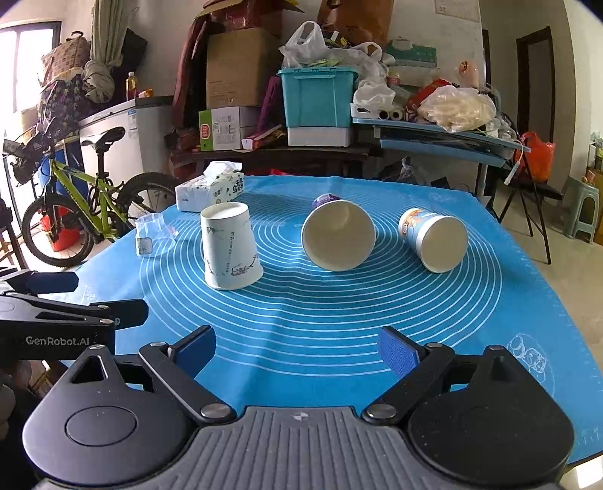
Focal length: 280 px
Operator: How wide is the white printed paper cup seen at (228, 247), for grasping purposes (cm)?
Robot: 5.5cm
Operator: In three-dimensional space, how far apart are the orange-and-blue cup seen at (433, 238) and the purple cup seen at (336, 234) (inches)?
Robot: 4.3in
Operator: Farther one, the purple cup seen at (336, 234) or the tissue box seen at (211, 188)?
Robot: the tissue box
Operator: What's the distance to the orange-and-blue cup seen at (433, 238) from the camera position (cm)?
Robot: 28.5cm
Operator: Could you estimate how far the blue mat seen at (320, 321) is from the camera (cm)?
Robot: 24.4cm
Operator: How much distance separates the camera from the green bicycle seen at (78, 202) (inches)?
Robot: 35.7in
